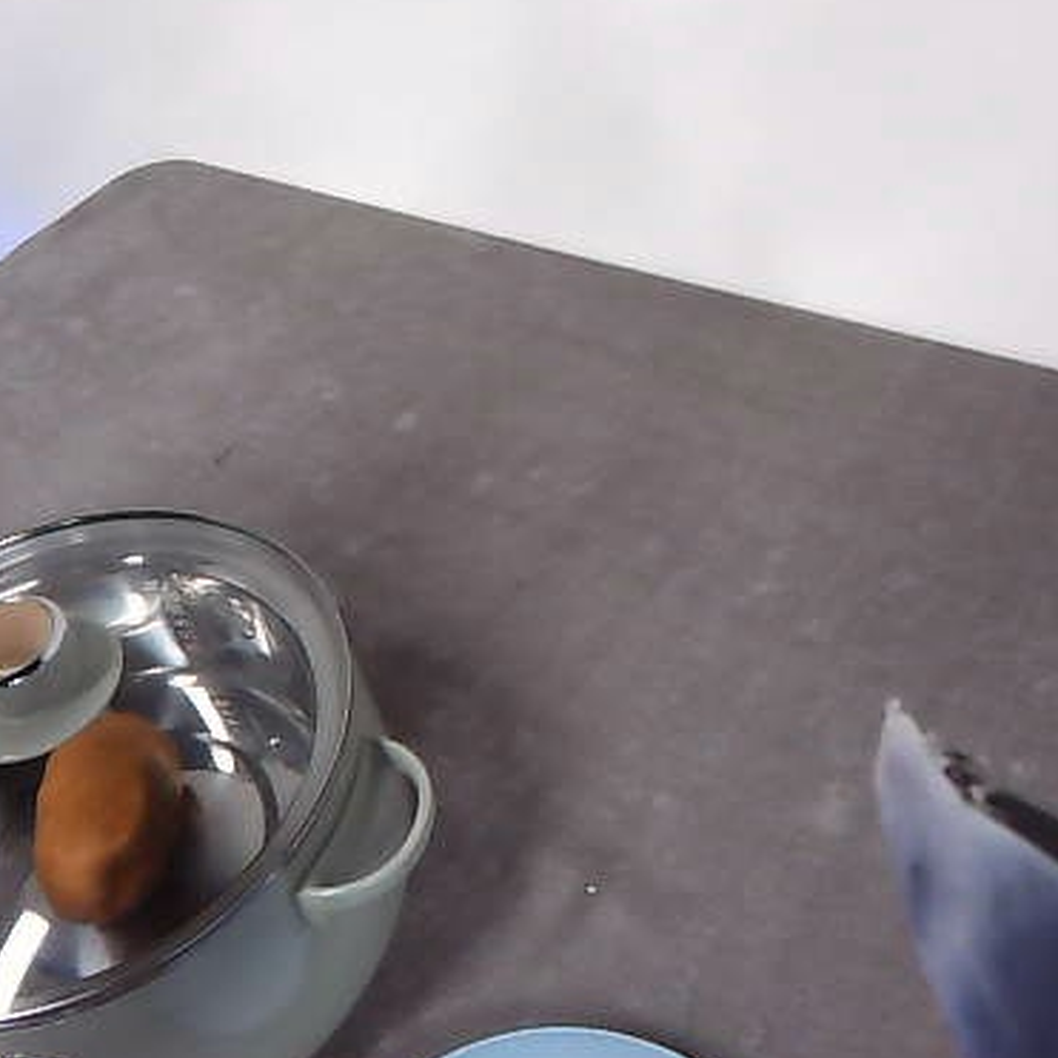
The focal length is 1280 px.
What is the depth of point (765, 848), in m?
0.576
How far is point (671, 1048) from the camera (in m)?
0.521
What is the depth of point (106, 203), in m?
1.074
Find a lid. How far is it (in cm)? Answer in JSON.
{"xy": [212, 625], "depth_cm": 58.7}
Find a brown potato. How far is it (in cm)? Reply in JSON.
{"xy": [112, 797], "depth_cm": 51.0}
